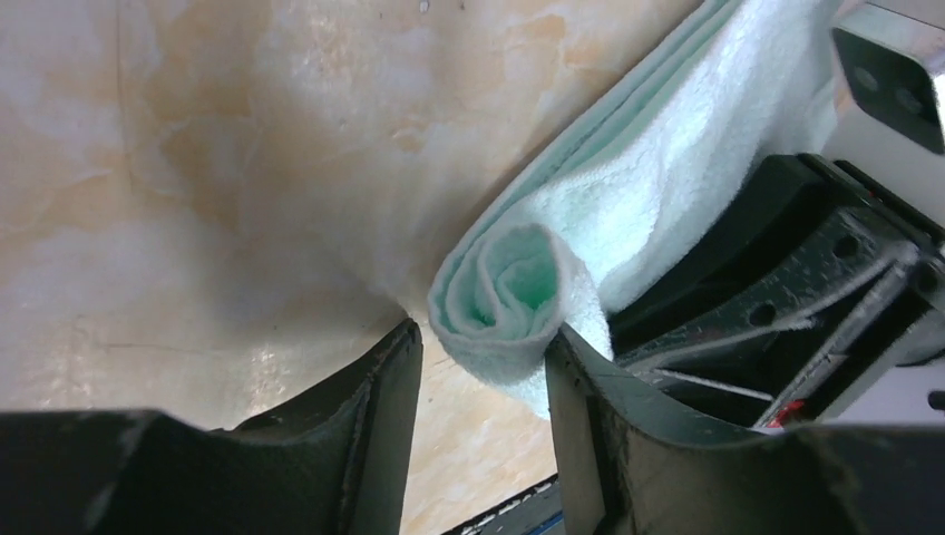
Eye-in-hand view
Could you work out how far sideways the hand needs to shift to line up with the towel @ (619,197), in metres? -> Right 0.044 m.
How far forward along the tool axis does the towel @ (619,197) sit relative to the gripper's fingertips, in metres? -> 0.035 m.
